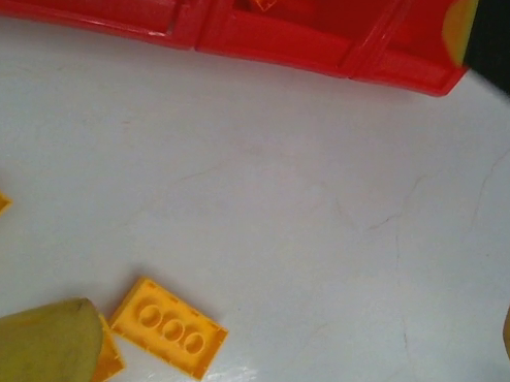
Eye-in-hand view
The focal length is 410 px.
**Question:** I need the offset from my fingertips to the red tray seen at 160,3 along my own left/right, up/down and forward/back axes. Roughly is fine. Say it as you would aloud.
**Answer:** three inches left, two inches up, six inches forward

